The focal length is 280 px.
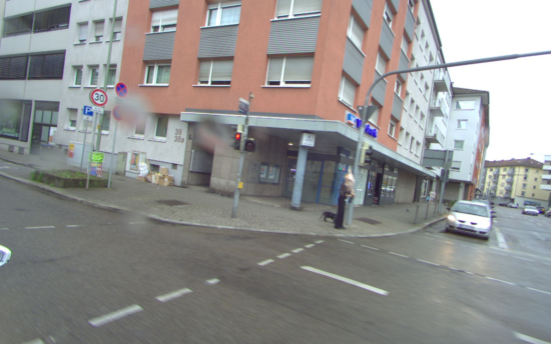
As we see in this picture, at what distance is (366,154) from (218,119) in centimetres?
668

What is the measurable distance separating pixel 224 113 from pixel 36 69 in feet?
58.8

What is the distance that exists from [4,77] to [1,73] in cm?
59

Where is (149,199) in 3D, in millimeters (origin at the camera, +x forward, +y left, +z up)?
(10816, 4868, -717)

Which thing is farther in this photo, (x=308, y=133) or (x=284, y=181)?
(x=284, y=181)

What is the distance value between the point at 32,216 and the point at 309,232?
7368 mm

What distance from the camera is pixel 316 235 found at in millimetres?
8881

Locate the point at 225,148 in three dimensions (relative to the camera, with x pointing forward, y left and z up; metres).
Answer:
(13.45, 2.42, 1.42)

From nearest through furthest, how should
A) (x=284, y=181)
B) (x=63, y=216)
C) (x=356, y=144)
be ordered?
(x=63, y=216) → (x=356, y=144) → (x=284, y=181)

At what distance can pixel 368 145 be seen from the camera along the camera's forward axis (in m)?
13.0

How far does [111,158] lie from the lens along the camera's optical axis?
16957 mm

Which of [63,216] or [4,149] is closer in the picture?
[63,216]

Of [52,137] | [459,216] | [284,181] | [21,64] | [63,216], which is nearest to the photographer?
[63,216]

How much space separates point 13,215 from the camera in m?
6.70

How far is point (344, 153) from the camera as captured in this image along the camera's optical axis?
1510 cm

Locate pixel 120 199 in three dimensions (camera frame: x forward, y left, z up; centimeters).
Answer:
(992, 546, -68)

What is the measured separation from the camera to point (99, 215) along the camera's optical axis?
27.0ft

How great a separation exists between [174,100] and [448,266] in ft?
43.9

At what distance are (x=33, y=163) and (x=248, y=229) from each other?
52.8ft

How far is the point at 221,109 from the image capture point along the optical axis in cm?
1309

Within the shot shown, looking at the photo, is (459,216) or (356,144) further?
(459,216)

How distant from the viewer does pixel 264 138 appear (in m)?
14.1

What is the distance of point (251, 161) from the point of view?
13483 mm
